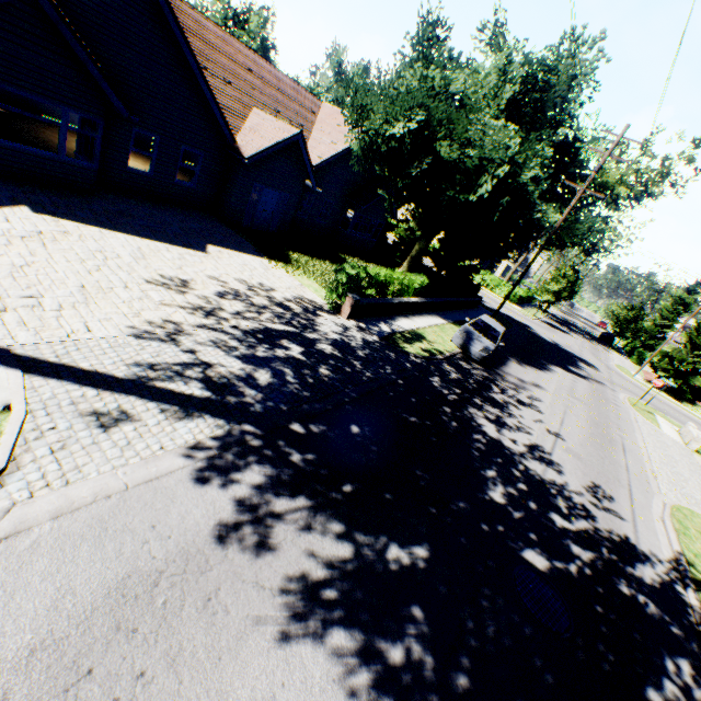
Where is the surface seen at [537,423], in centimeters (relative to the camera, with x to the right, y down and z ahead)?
(723, 282, 1358)

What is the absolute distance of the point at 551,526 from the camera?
8.39 metres

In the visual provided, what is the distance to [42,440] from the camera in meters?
4.79

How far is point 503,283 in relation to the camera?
42344 mm

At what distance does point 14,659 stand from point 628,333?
6153cm

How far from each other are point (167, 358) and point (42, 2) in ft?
34.3

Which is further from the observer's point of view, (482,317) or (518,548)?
(482,317)

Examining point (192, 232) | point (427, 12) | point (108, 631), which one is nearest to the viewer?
point (108, 631)

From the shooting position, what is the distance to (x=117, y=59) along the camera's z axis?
39.9ft

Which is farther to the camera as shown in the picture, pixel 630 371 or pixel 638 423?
pixel 630 371

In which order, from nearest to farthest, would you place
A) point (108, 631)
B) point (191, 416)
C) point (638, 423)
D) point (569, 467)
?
point (108, 631), point (191, 416), point (569, 467), point (638, 423)

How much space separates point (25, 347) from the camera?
19.6 feet

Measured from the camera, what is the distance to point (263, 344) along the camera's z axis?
30.9 ft

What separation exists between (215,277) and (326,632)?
1034 centimetres

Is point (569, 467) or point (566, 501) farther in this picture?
point (569, 467)

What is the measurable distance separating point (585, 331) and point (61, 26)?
6656 cm

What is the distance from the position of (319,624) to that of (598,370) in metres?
33.8

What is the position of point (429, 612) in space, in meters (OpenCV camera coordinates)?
(1.18, 3.91, 5.22)

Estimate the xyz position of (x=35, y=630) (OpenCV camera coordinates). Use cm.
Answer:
(-299, 266, 333)

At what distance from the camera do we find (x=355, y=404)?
900cm

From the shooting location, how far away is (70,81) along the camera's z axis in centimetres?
1084

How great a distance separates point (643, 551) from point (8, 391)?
14241 mm

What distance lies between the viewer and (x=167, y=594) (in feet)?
13.1
